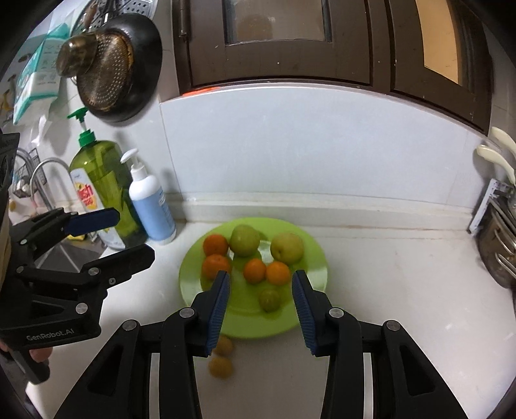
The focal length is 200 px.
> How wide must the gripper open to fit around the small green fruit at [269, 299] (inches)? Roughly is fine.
1 inch
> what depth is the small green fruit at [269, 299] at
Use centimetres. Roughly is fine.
23 centimetres
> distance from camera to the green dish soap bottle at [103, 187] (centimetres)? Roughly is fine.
25 centimetres
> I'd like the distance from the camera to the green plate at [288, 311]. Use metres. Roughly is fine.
0.23 metres
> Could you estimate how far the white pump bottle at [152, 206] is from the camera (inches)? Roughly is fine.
12 inches
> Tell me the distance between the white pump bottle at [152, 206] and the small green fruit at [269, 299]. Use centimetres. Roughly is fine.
24 centimetres
